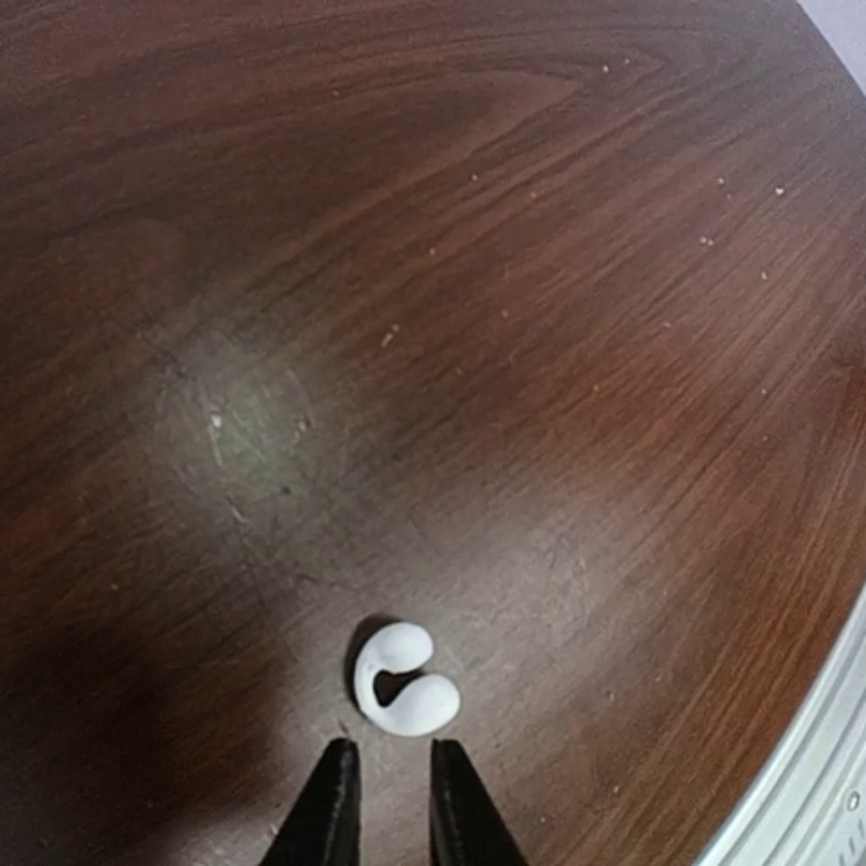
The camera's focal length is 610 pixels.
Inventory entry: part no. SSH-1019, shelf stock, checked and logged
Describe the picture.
A small white C-shaped object, resembling a clip-on earbud, lies on a dark brown wood-grain surface, with two black gripper tips at the bottom and a pale ribbed edge at the lower right.
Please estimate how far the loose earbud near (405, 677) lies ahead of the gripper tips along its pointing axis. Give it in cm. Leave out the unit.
4.5
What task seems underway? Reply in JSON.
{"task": "approaching a small white C-shaped object, probably to pick it up"}
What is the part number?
SSH-1019
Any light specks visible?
Yes, small light specks are scattered around.
